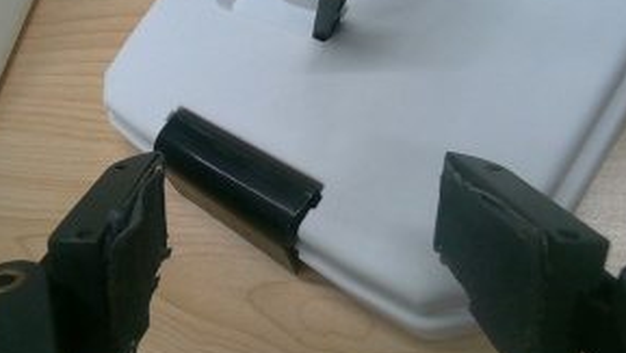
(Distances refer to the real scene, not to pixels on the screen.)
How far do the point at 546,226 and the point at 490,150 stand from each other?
62 mm

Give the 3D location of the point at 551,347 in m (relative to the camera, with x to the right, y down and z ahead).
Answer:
(0.035, 0.025, 0.074)

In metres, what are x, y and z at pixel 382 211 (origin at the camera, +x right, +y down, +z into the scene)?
(0.019, 0.009, 0.134)

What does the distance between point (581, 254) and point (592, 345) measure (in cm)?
1.3

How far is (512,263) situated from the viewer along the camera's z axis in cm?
7.7

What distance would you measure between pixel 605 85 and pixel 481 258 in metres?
0.07

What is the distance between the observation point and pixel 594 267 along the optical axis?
71mm

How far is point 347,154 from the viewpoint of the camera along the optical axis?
0.14m

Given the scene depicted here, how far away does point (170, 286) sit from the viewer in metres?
0.18

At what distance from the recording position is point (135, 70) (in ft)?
0.61

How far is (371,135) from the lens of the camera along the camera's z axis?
0.472ft

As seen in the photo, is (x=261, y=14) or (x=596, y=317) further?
(x=261, y=14)

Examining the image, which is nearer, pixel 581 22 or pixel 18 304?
pixel 18 304

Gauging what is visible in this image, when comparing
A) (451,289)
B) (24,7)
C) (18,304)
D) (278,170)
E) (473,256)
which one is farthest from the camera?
(24,7)

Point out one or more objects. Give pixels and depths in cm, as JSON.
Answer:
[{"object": "black end clip", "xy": [239, 182], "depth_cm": 15.0}]

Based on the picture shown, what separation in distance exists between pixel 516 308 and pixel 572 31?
3.70 inches

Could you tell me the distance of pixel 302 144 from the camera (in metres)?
0.15

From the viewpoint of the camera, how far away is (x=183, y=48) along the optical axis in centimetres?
18.4
